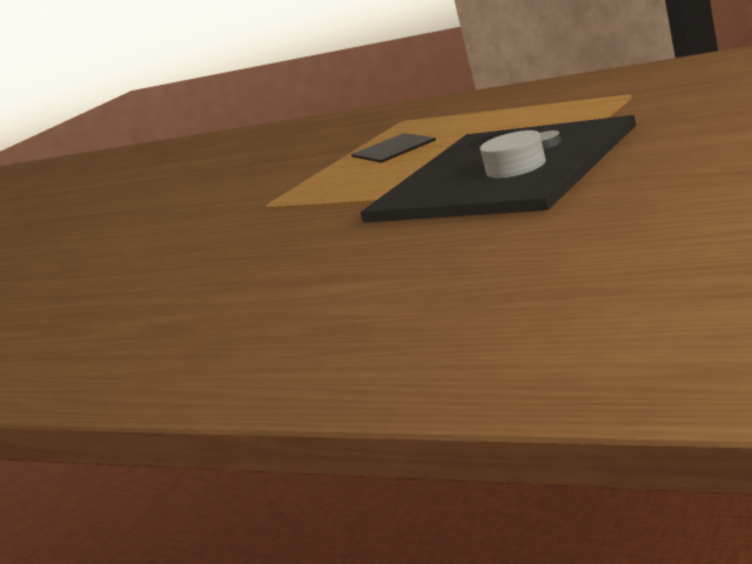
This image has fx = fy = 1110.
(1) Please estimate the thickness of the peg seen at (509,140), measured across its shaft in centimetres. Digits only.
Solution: 5.0
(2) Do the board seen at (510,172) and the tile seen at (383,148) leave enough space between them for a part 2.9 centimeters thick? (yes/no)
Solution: Yes.
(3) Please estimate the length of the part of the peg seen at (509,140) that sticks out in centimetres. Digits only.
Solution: 2.3
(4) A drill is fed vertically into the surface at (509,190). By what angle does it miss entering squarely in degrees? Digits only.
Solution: 0
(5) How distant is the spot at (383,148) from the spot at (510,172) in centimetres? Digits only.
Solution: 26.1
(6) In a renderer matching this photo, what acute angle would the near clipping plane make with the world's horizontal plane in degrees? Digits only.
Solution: 70
